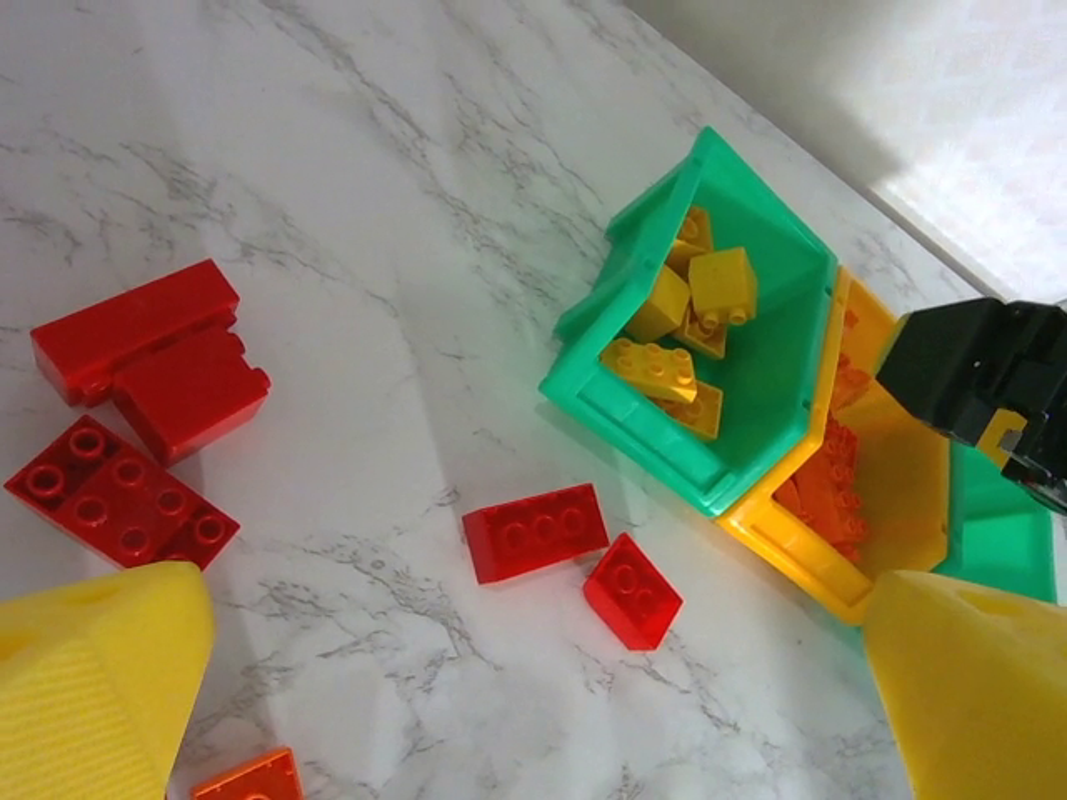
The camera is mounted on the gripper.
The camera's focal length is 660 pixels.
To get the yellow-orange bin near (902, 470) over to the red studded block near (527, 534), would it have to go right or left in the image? left
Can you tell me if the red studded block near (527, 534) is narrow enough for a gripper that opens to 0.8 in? no
